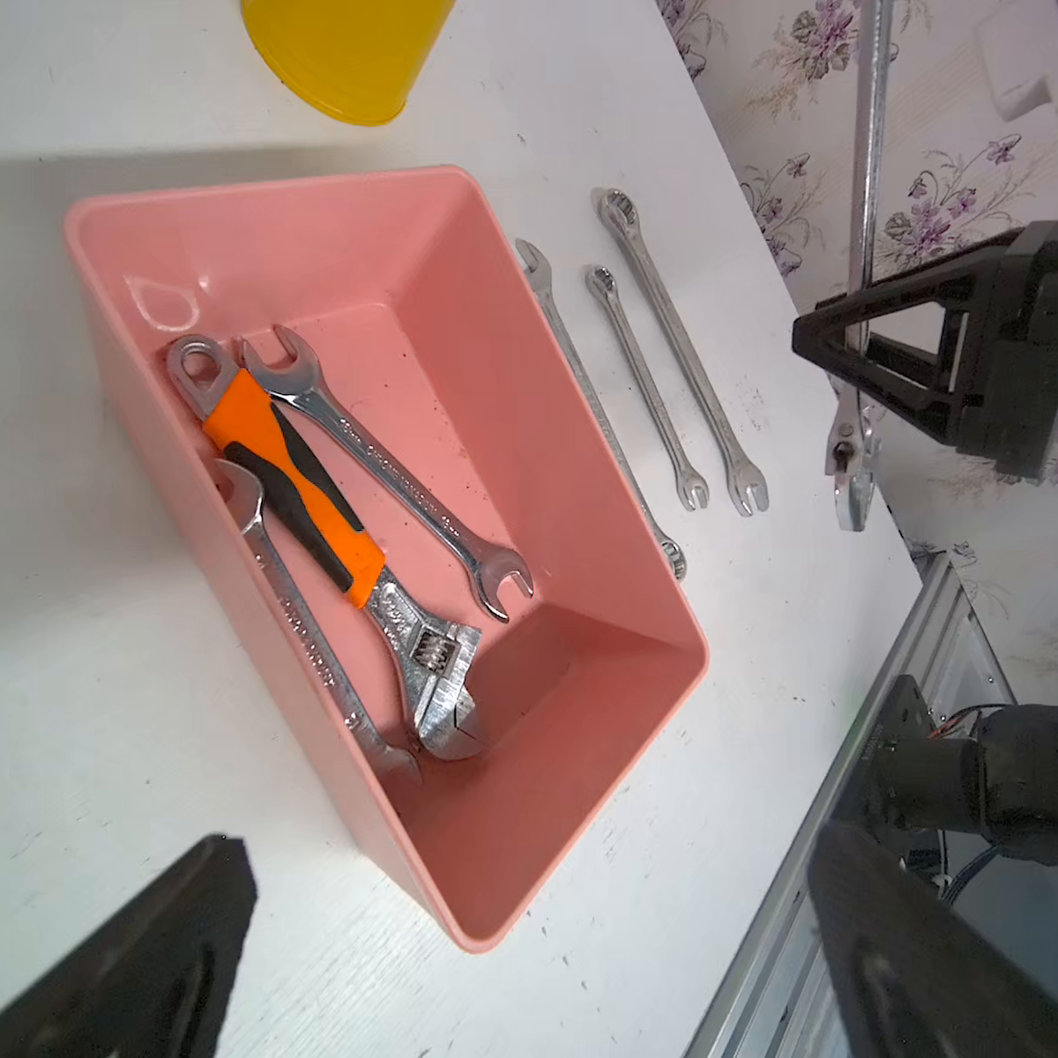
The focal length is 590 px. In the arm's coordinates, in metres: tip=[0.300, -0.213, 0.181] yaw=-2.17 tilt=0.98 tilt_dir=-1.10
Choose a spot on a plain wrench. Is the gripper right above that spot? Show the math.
Plain wrench: pixel (748, 490)
Where the gripper would land: (273, 798)
Offset right in the picture ≈ 0.334 m
Offset up in the picture ≈ 0.200 m
Picture right, in the arm's axes = (cos(yaw), sin(yaw)) = (cos(-2.17), sin(-2.17)) = (-0.564, -0.826)
Picture up, in the arm's axes = (-sin(yaw), cos(yaw)) = (0.826, -0.564)
Move = offset right * picture right + offset up * picture up = 0.334 * (-0.564, -0.826) + 0.200 * (0.826, -0.564) = (-0.023, -0.389) m
New position = tip + move = (0.300, -0.213) + (-0.023, -0.389) = (0.277, -0.602) m
Distance to move = sqrt((-0.023)^2 + (-0.389)^2) = 0.390 m
Lined up (within 0.02 m)? 0.390 >= 0.02, so no
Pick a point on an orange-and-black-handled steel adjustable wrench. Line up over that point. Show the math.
Orange-and-black-handled steel adjustable wrench: pixel (249, 428)
Where the gripper would land: (273, 798)
Offset right in the picture ≈ -0.032 m
Offset up in the picture ≈ 0.132 m
Picture right, in the arm's axes = (cos(yaw), sin(yaw)) = (cos(-2.17), sin(-2.17)) = (-0.564, -0.826)
Picture up, in the arm's axes = (-sin(yaw), cos(yaw)) = (0.826, -0.564)
Move = offset right * picture right + offset up * picture up = -0.032 * (-0.564, -0.826) + 0.132 * (0.826, -0.564) = (0.127, -0.048) m
New position = tip + move = (0.300, -0.213) + (0.127, -0.048) = (0.427, -0.261) m
Distance to move = sqrt(0.127^2 + (-0.048)^2) = 0.136 m
Already lined up (within 0.02 m)? 0.136 >= 0.02, so no
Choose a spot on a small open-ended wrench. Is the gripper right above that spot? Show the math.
Small open-ended wrench: pixel (689, 482)
Where the gripper would land: (273, 798)
Offset right in the picture ≈ 0.257 m
Offset up in the picture ≈ 0.186 m
Picture right, in the arm's axes = (cos(yaw), sin(yaw)) = (cos(-2.17), sin(-2.17)) = (-0.564, -0.826)
Picture up, in the arm's axes = (-sin(yaw), cos(yaw)) = (0.826, -0.564)
Move = offset right * picture right + offset up * picture up = 0.257 * (-0.564, -0.826) + 0.186 * (0.826, -0.564) = (0.009, -0.317) m
New position = tip + move = (0.300, -0.213) + (0.009, -0.317) = (0.309, -0.530) m
Distance to move = sqrt(0.009^2 + (-0.317)^2) = 0.317 m
Lined up (within 0.02 m)? 0.317 >= 0.02, so no
